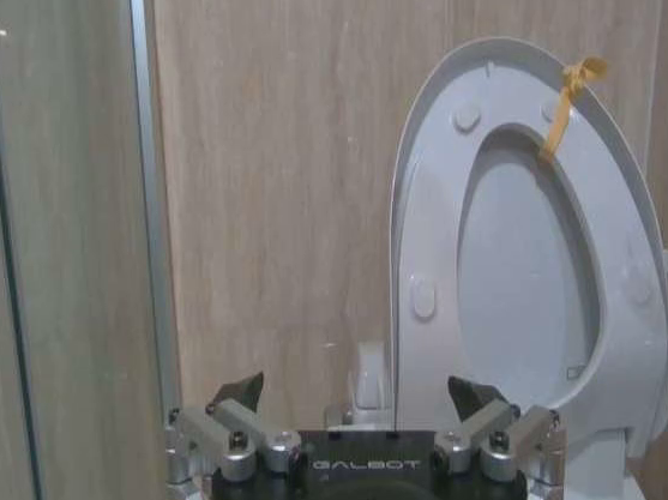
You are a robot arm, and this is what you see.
### Checking: how far is the spot at pixel (110, 222) from my camera right now (millimetres)? Roughly is fine.
649

### Can you tell how far the spot at pixel (633, 42) is from the camera (millimetres)? Roughly is fine.
822

### How far does the spot at pixel (372, 271) lie from the point of view of this shot (millimetres)? Roughly is fine.
831

### hey which is further back, the spot at pixel (590, 38) or the spot at pixel (510, 374)
spot at pixel (590, 38)

